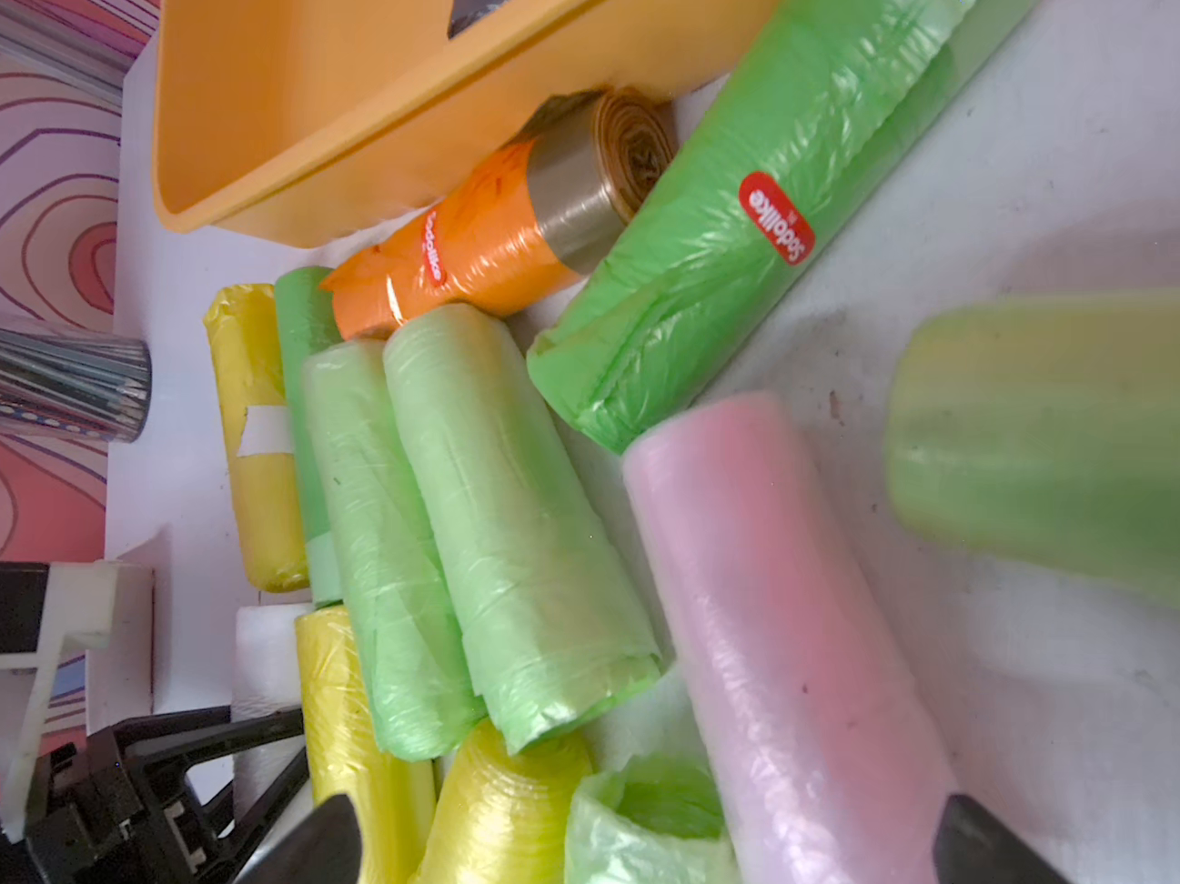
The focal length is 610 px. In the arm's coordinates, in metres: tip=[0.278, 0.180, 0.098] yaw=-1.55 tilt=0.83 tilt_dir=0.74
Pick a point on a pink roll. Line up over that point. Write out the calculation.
Pink roll: at (795, 674)
Where the gripper would land: (768, 759)
Gap right in the image ≈ 0.005 m
Gap up in the image ≈ 0.017 m
Image right, in the arm's axes = (cos(yaw), sin(yaw)) = (cos(-1.55), sin(-1.55)) = (0.021, -1.000)
Image up, in the arm's axes = (-sin(yaw), cos(yaw)) = (1.000, 0.021)
Move = gap right × image right + gap up × image up = 0.005 × (0.021, -1.000) + 0.017 × (1.000, 0.021) = (0.017, -0.005) m
Goal = tip + move = (0.278, 0.180) + (0.017, -0.005) = (0.295, 0.175) m
Distance to move = √(0.017² + (-0.005)²) = 0.018 m
Already lined up (within 0.02 m)? 0.018 < 0.02, so yes
